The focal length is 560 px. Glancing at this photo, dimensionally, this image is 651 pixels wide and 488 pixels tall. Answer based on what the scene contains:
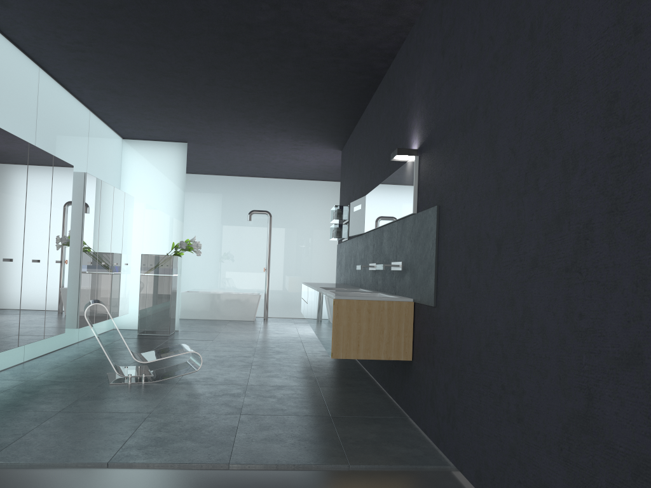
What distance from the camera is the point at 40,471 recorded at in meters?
3.53

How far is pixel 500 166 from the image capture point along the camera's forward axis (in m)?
3.28

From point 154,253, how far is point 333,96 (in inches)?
207

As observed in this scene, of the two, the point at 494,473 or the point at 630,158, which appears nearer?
the point at 630,158

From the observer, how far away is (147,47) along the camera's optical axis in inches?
254

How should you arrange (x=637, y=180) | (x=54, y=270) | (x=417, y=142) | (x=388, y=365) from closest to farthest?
1. (x=637, y=180)
2. (x=417, y=142)
3. (x=388, y=365)
4. (x=54, y=270)

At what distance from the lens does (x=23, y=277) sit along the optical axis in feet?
20.1

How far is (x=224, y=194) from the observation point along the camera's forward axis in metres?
15.1

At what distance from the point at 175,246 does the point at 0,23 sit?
16.4ft

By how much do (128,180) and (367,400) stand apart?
756cm

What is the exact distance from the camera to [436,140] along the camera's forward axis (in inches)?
182

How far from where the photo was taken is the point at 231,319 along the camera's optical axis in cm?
1392

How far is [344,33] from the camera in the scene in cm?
588

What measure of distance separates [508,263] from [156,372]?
4.82 meters

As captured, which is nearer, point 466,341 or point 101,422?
point 466,341

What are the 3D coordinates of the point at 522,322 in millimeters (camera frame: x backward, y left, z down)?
(-2897, -1014, 340)

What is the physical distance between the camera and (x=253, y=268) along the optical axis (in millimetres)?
15172

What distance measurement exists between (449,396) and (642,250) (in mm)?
2304

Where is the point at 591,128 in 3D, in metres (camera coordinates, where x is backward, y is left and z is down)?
(-2.33, -1.10, -0.53)

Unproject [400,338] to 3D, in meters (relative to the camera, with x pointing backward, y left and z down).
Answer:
(-5.08, -0.68, 0.75)

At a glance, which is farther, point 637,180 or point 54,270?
point 54,270

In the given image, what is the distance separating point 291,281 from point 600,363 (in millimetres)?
13215

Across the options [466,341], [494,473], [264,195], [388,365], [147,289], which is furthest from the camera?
[264,195]
